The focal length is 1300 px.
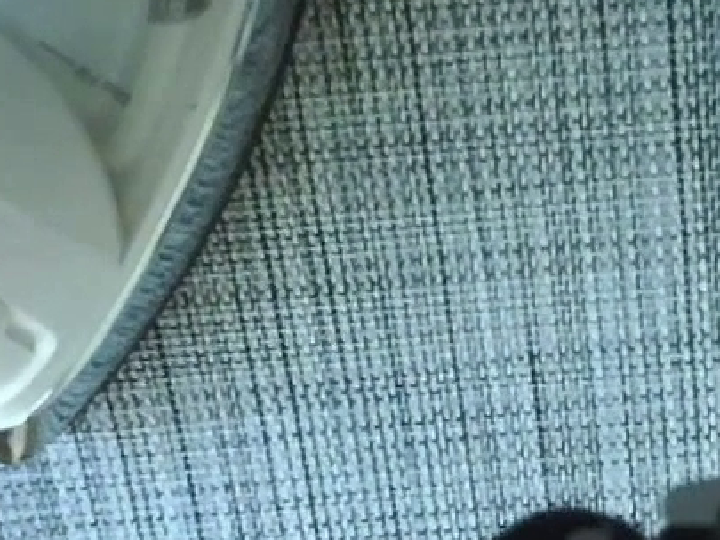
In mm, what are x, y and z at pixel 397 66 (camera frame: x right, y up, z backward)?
(8, 38, -249)

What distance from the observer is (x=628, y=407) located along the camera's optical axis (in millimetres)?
266

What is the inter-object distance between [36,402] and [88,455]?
0.163 ft

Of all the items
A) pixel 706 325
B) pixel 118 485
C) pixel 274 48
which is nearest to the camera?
pixel 274 48

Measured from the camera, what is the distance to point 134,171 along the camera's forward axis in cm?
22.0

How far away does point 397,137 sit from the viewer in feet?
0.833

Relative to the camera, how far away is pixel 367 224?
0.261m

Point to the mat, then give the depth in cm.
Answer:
[541,182], 25.3 cm

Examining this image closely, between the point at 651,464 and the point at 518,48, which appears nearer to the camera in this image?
the point at 518,48

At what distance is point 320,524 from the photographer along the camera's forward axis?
285 millimetres

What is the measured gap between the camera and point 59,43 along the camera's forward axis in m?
0.205

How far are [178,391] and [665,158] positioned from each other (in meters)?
0.111

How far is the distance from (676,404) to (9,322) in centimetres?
13.0

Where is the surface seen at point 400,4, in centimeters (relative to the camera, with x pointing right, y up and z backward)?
(0.8, 4.9, -24.5)

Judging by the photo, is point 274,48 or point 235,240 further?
point 235,240

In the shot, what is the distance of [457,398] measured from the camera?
0.271 meters

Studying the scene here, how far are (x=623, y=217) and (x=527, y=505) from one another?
2.66 inches

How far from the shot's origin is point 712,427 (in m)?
0.265
